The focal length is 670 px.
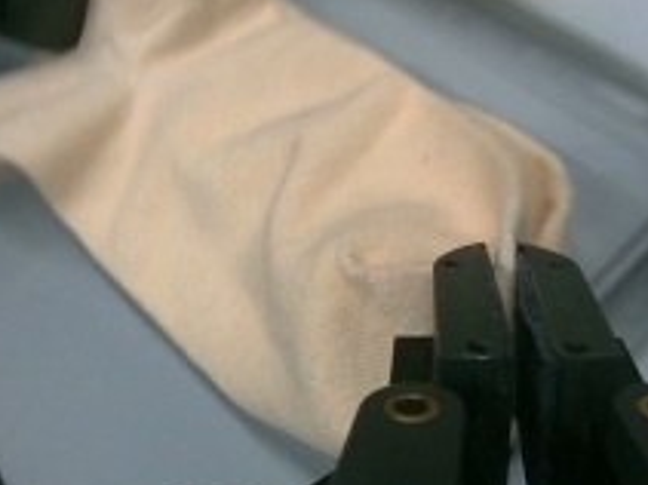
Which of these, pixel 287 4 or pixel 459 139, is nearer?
pixel 459 139

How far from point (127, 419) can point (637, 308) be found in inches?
4.33

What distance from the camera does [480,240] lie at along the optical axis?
110mm

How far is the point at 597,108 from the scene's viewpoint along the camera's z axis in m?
0.153

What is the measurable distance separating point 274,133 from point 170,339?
53mm

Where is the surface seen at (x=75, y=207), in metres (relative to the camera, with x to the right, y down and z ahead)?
(-0.061, -0.009, 0.181)

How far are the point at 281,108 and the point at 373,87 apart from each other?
0.024 metres

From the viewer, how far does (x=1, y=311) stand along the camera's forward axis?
18.1 centimetres

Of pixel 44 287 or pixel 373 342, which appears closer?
pixel 373 342

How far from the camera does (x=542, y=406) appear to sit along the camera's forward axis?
0.235 ft

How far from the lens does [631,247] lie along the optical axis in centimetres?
13.1

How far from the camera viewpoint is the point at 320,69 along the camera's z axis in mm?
172

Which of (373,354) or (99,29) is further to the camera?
(99,29)

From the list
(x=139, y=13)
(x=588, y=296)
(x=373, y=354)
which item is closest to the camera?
(x=588, y=296)

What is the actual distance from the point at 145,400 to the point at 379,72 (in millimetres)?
93

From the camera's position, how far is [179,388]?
0.497 ft

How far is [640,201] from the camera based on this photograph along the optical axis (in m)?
0.136

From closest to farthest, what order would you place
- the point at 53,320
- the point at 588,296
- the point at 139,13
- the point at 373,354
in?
the point at 588,296 < the point at 373,354 < the point at 53,320 < the point at 139,13

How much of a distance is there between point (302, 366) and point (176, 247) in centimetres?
5.6

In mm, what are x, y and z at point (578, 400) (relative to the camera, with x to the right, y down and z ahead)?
(28, 17, 69)

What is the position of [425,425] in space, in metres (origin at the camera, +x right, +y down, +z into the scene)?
(0.010, 0.018, 0.065)

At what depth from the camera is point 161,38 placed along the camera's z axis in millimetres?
192

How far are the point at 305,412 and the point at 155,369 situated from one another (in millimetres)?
56
